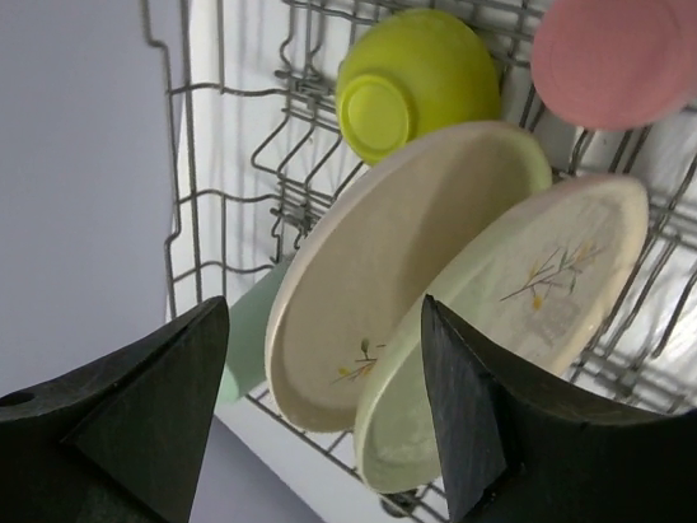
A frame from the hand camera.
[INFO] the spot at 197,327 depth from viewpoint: 12.0cm
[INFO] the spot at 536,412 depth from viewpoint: 6.8cm
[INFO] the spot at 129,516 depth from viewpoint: 8.3cm
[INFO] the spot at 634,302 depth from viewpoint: 32.3cm
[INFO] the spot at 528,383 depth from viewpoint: 8.6cm
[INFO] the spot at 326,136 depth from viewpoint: 40.6cm
